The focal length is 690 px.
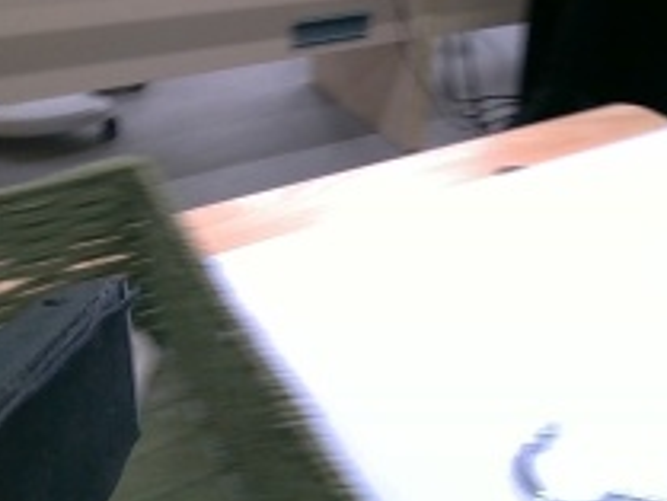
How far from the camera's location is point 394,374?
39.8cm

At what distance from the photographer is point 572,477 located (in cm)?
34.3

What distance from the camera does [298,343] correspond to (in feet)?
1.368

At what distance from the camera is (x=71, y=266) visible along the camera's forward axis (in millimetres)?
363

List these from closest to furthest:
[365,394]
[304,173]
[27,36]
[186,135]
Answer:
[365,394], [27,36], [304,173], [186,135]

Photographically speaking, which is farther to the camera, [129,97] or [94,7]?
[129,97]

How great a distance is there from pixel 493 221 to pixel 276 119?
1576 mm

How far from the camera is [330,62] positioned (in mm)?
2137

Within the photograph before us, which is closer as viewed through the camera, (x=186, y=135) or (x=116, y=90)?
(x=186, y=135)

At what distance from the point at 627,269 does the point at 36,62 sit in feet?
4.049

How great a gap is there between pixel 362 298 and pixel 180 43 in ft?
3.877

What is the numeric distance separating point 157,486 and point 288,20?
139.7cm

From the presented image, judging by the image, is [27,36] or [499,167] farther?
[27,36]

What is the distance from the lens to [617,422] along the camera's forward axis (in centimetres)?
37.3

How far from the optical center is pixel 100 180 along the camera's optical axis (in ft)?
1.144

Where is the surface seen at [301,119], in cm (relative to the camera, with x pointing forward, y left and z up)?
(205.2, 9.3, 38.4)

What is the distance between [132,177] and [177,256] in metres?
0.069

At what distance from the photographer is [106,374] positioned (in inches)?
3.45

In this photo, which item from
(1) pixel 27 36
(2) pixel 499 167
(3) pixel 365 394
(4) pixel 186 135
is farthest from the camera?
(4) pixel 186 135

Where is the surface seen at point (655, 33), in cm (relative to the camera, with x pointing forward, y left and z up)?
(137.5, -64.4, 43.3)

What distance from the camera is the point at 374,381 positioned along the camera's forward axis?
15.52 inches

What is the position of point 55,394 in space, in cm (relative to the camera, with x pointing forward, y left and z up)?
(7.4, 3.0, -1.5)

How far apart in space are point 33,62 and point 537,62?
1071 mm
